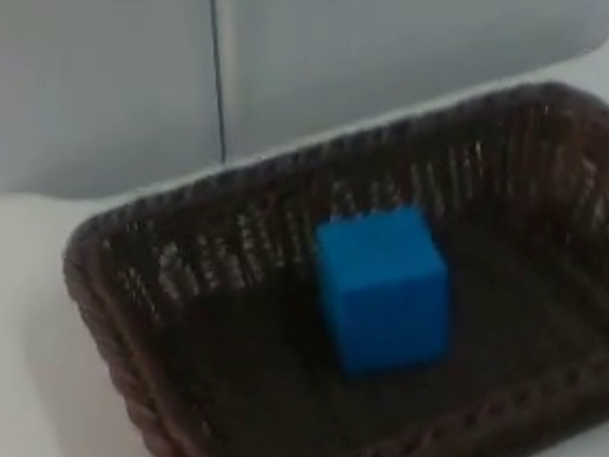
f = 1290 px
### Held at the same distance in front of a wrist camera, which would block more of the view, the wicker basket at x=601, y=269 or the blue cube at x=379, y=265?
The wicker basket.

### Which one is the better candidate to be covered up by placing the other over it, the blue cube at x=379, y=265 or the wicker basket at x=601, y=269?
The blue cube.

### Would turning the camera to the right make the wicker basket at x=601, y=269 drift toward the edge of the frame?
No.

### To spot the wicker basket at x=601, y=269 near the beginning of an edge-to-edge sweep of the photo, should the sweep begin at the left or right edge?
Right.

